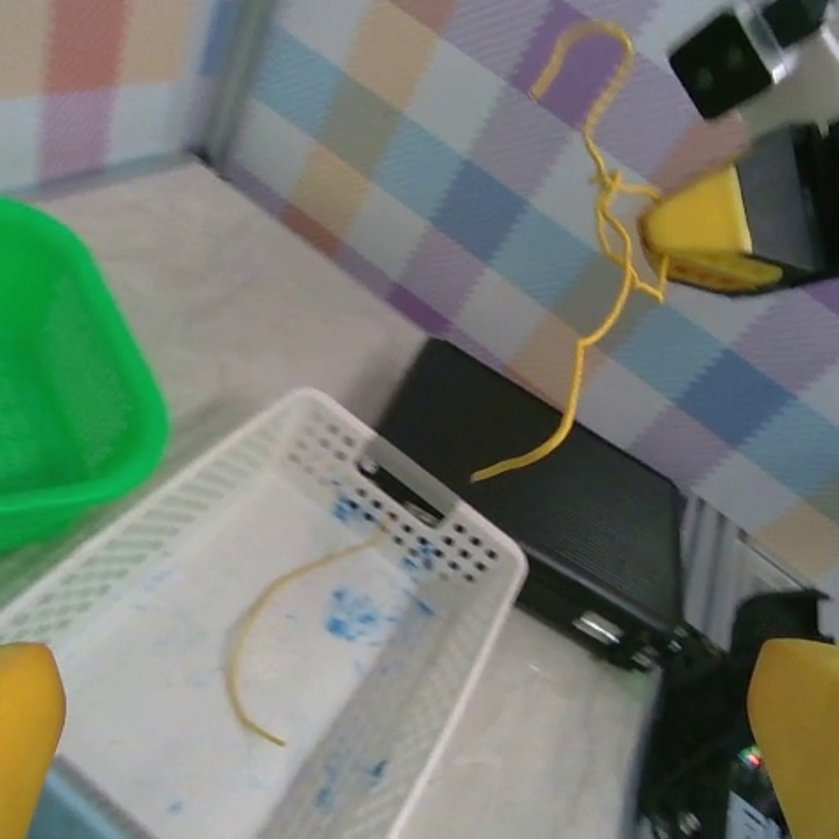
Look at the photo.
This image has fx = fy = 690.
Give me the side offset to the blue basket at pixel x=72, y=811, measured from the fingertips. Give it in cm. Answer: Close to 13.3 centimetres to the left.
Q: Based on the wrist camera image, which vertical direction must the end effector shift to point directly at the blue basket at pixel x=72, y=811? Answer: Looks like down.
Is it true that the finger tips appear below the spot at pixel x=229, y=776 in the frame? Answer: No.
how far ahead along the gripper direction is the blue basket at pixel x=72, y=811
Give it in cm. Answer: Approx. 11.1 centimetres.
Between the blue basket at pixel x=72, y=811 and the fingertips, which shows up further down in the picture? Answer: The blue basket at pixel x=72, y=811 is further down in the picture.
